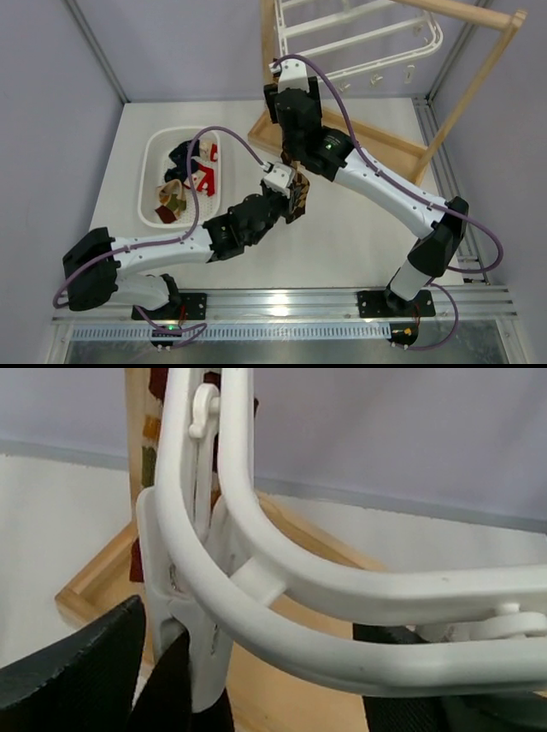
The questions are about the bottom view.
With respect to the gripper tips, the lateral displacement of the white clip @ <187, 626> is 0.017 metres left.
